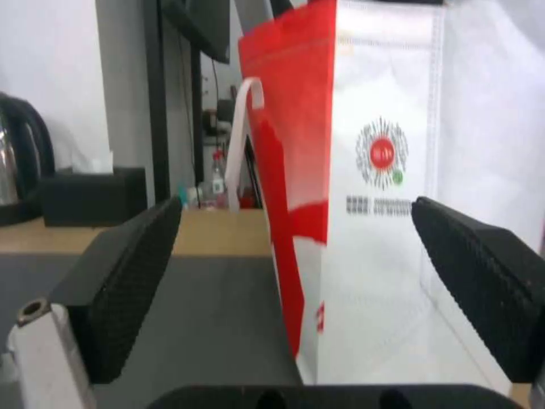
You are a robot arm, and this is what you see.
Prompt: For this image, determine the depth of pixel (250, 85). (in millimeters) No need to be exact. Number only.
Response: 285

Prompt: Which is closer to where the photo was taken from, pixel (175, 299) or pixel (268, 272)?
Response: pixel (175, 299)

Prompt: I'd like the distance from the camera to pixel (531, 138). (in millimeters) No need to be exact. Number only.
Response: 217

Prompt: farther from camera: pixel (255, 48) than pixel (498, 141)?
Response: Yes.

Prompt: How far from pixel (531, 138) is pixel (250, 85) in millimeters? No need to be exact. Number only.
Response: 246

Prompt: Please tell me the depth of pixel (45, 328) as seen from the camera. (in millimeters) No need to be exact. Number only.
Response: 63

